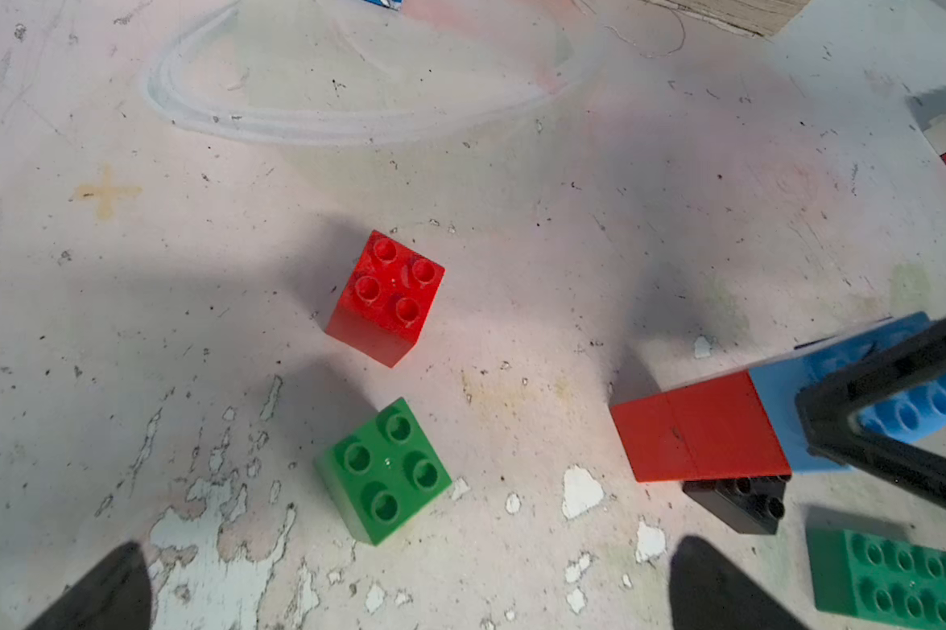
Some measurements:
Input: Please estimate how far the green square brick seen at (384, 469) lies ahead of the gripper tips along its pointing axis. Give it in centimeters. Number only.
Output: 6.4
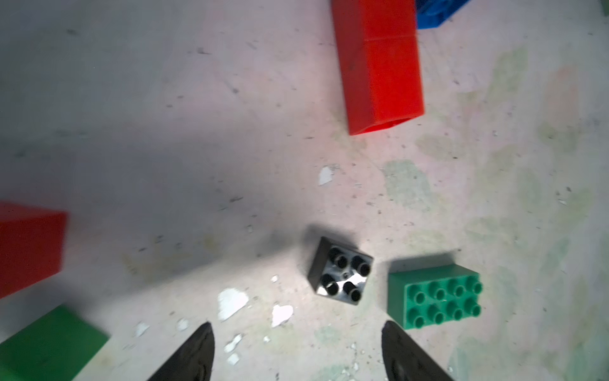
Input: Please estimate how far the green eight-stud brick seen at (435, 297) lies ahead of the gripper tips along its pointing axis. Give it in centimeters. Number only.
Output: 4.1
